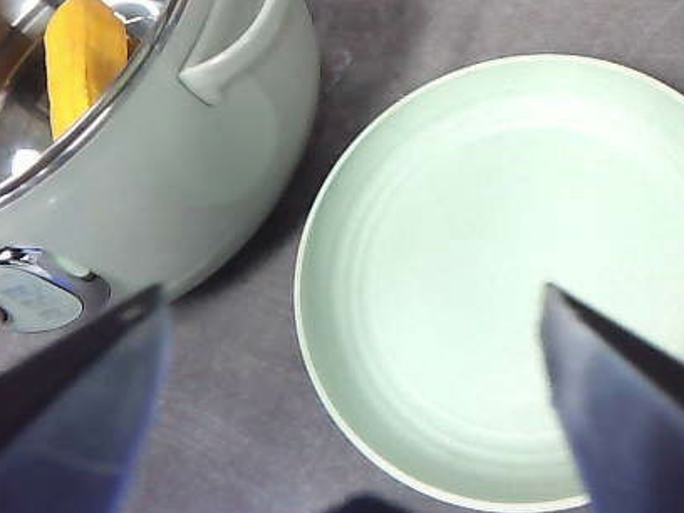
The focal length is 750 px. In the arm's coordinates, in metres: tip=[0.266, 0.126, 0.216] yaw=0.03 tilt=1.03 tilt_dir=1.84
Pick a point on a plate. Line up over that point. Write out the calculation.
Plate: pixel (527, 171)
Spot straight below the gripper: (534, 500)
Gap right in the image: about 0.015 m
Gap up in the image: about 0.144 m
Image right, in the arm's axes = (cos(yaw), sin(yaw)) = (cos(0.03), sin(0.03)) = (1.000, 0.030)
Image up, in the arm's axes = (-sin(yaw), cos(yaw)) = (-0.030, 1.000)
Move = gap right * image right + gap up * image up = 0.015 * (1.000, 0.030) + 0.144 * (-0.030, 1.000) = (0.011, 0.144) m
Target = tip + move = (0.266, 0.126) + (0.011, 0.144) = (0.277, 0.270) m
Length of the move = sqrt(0.011^2 + 0.144^2) = 0.144 m
Lined up before the move (within 0.02 m)? 0.144 >= 0.02, so no
